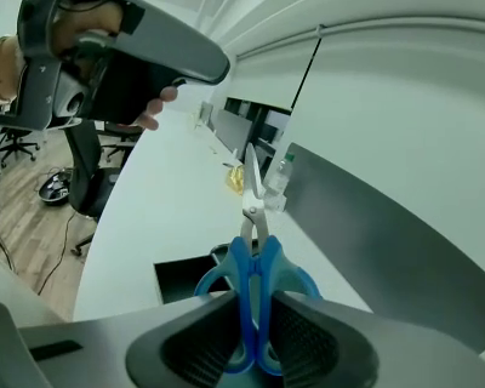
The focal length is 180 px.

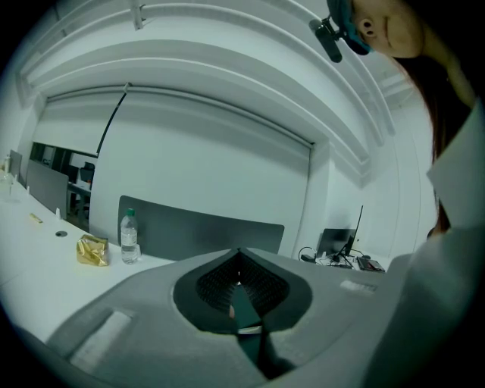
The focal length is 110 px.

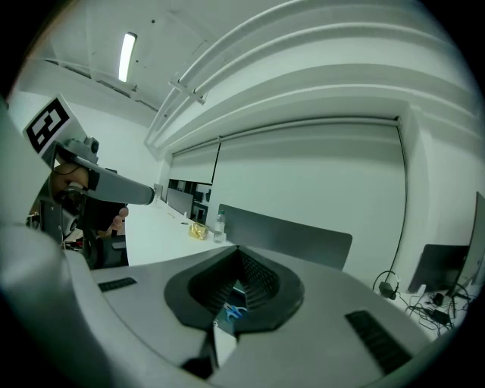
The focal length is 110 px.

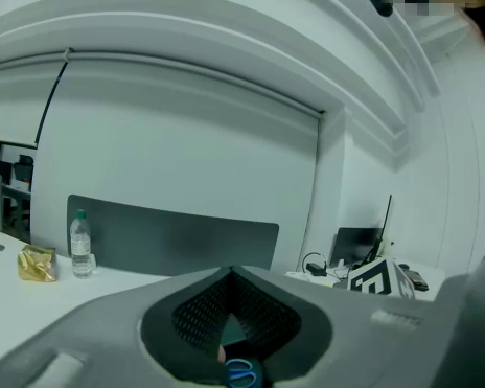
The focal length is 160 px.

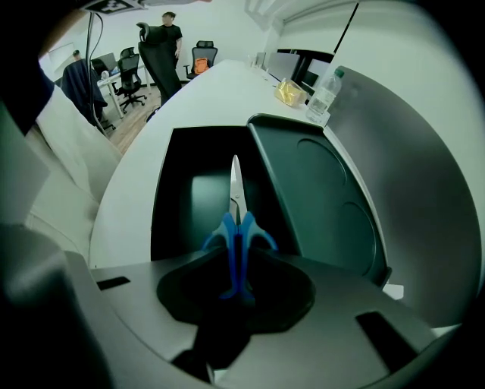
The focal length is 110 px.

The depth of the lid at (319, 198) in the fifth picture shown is 0.100 m.
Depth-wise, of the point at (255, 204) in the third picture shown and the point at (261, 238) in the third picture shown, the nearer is the point at (261, 238) in the third picture shown.
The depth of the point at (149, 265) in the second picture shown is 0.351 m.
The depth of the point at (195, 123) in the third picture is 1.454 m.
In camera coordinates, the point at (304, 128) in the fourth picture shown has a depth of 1.021 m.
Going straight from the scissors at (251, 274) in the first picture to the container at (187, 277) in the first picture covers 0.248 m.
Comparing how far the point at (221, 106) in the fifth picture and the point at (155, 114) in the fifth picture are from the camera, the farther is the point at (221, 106) in the fifth picture.
